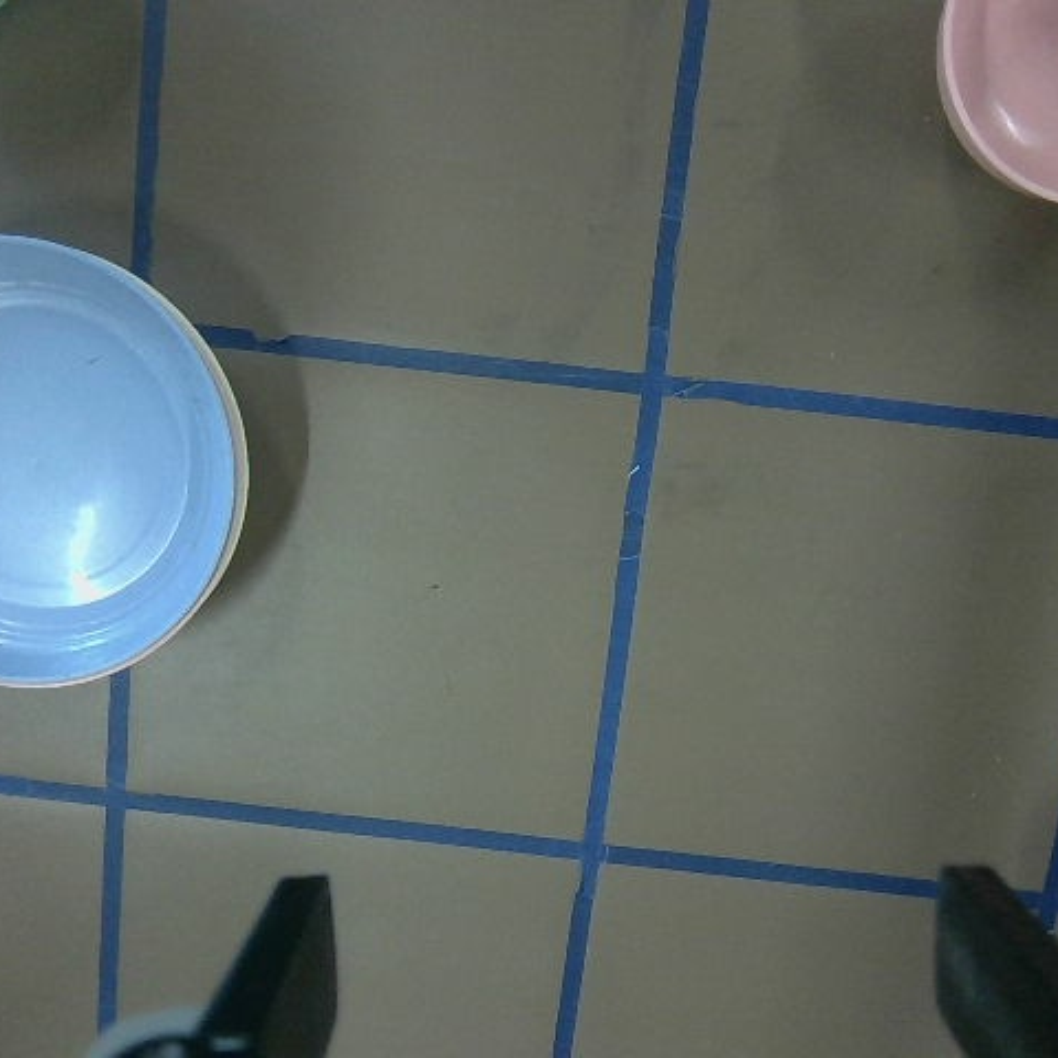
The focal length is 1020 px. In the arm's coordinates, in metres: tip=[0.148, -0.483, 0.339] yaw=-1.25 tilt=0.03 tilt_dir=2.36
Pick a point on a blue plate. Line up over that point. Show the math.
Blue plate: pixel (47, 441)
Where the gripper would land: (598, 573)
Offset right in the picture ≈ -0.264 m
Offset up in the picture ≈ 0.068 m
Picture right, in the arm's axes = (cos(yaw), sin(yaw)) = (cos(-1.25), sin(-1.25)) = (0.315, -0.949)
Picture up, in the arm's axes = (-sin(yaw), cos(yaw)) = (0.949, 0.315)
Move = offset right × picture right + offset up × picture up = -0.264 × (0.315, -0.949) + 0.068 × (0.949, 0.315) = (-0.019, 0.272) m
Goal = tip + move = (0.148, -0.483) + (-0.019, 0.272) = (0.129, -0.211) m
Distance to move = √((-0.019)² + 0.272²) = 0.273 m
Lined up already (within 0.02 m)? 0.273 ≥ 0.02, so no
